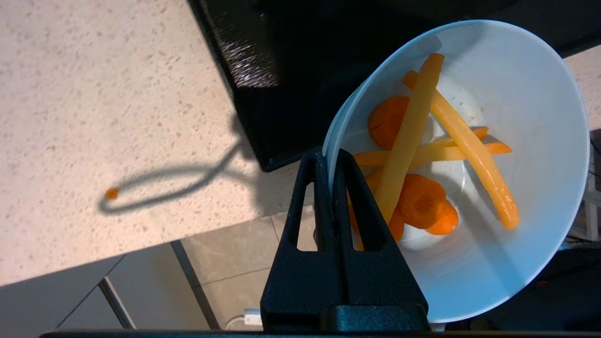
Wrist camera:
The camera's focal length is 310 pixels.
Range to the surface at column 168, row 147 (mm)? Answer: 237 mm
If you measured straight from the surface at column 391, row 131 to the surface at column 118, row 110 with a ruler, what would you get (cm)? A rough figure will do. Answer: 20 cm
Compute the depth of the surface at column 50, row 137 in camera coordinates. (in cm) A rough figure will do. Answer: 23 cm
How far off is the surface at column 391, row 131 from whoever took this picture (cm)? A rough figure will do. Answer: 16 cm
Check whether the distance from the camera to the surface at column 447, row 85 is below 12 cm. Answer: Nope
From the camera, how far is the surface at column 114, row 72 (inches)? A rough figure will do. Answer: 9 in
